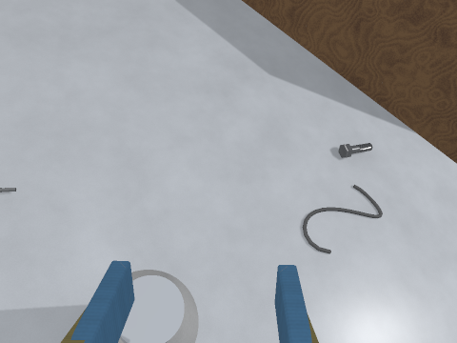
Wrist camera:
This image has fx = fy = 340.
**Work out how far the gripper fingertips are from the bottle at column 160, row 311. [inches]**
1.9

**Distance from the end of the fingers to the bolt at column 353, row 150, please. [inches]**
13.2

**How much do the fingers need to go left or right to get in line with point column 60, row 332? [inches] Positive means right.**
-4.6

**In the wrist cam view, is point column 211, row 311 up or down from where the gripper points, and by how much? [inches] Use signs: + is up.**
-5.4

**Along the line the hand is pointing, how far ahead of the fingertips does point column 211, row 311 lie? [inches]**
4.9

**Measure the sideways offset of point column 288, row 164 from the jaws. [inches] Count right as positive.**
2.6

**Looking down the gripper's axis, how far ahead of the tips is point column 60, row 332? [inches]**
3.5

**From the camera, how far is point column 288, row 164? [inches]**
15.2

